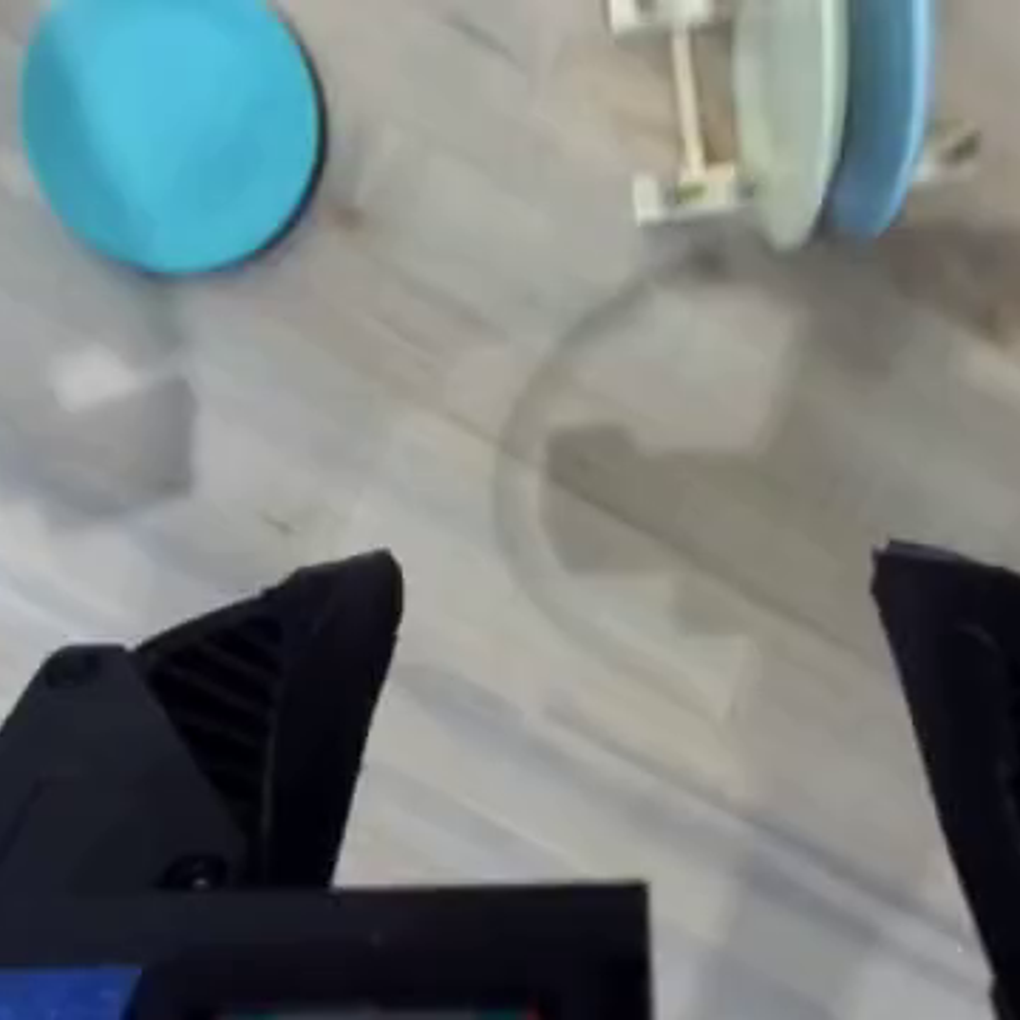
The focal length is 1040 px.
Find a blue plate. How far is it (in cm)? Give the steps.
Pixel: (168, 86)
Endpoints: (24, 137), (321, 137)
Size in pixels = 321 - 24 = 297 px
Actual size ≈ 11.6 cm
Distance = focal length × actual size / size in pixels = 1040 × 11.6 / 297 = 40.6 cm
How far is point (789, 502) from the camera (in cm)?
41.6
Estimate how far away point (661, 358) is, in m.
0.41
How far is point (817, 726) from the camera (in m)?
0.43
